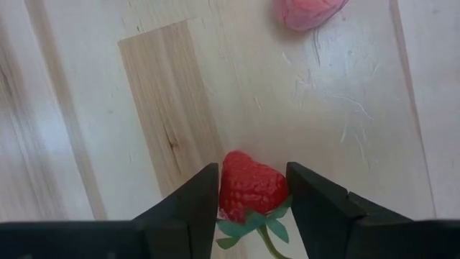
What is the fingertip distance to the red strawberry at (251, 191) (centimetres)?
1.6
